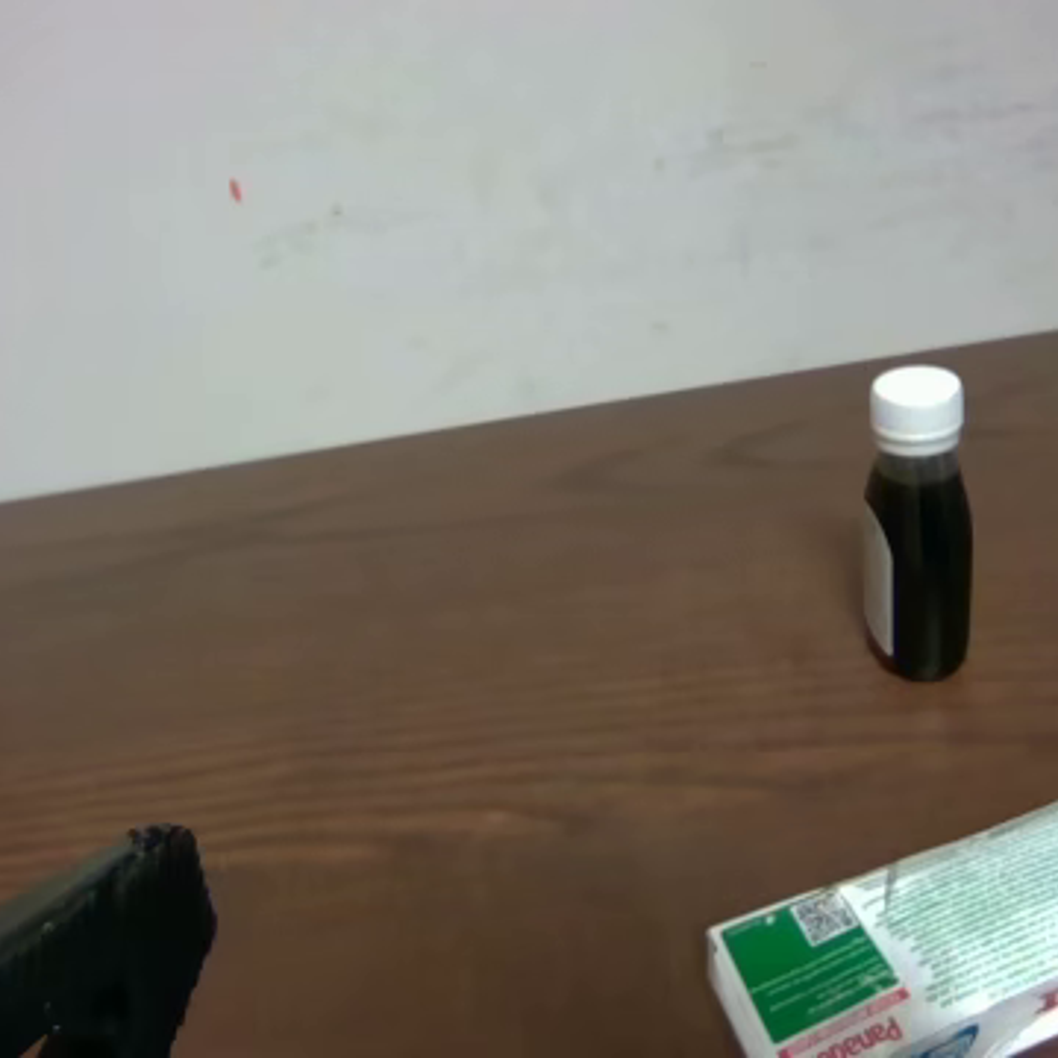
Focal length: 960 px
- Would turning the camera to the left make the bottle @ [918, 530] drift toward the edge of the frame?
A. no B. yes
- B
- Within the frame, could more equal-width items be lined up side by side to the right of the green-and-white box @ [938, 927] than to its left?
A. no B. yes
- A
